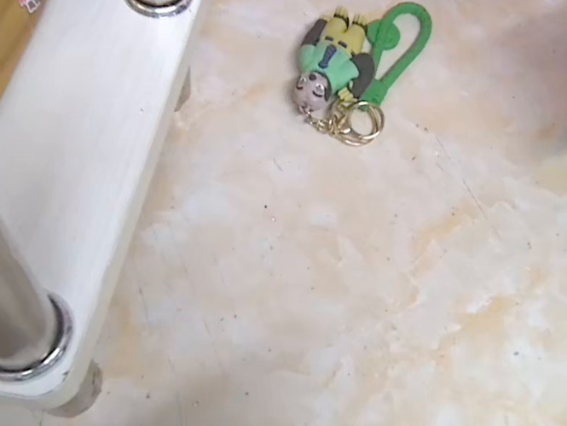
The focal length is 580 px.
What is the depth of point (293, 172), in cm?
31.4
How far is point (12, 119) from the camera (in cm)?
22.4
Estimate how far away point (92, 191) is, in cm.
21.7
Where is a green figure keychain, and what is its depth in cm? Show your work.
Position in the image: (341, 85)
Endpoints: (307, 35), (395, 81)
Size in the image = √((395 - 307)² + (81 - 35)²) = 99 px
Actual size ≈ 5.9 cm
Distance = focal length × actual size / size in the image = 580 × 5.9 / 99 = 34.6 cm
